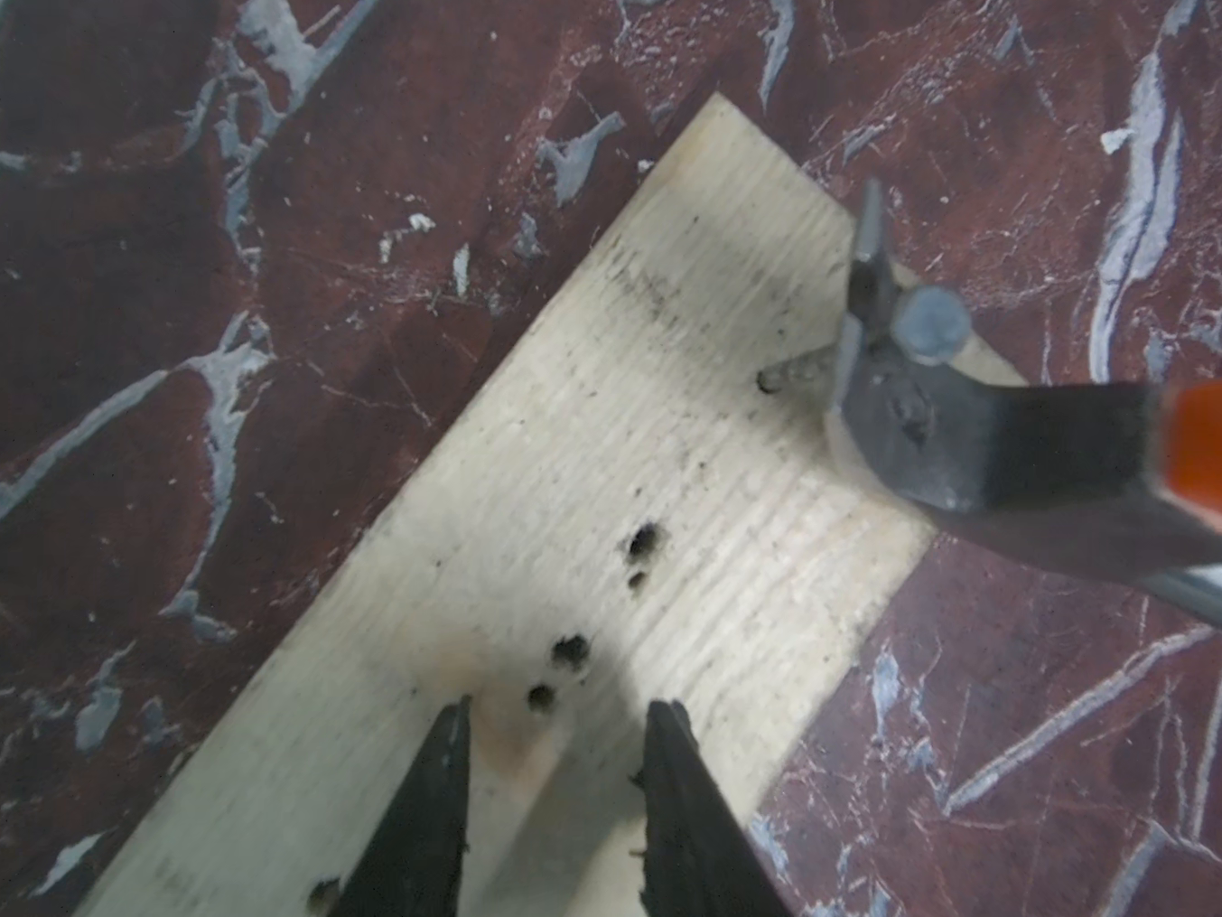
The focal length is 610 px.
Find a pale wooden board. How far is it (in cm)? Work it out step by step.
Position in the image: (620, 425)
Edge pixels: (390, 504), (758, 795)
Apparent span = √((758 − 390)² + (795 − 504)²) = 469 px
Physical span ≈ 7.8 cm
Distance from the camera = focal length × physical span / apparent span = 610 × 7.8 / 469 = 10.1 cm
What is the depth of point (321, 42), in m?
0.14
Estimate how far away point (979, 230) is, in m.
0.16
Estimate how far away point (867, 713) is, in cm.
14.8
